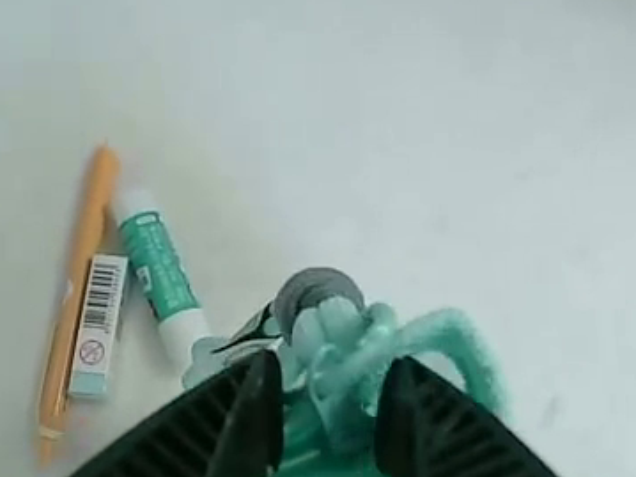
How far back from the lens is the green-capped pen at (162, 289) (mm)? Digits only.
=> 334
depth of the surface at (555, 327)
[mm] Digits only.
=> 354
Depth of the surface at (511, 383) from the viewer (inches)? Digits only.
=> 13.6
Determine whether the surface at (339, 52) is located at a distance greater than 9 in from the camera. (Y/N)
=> Y
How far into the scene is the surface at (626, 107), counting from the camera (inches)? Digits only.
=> 15.2
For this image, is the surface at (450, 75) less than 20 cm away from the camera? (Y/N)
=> N
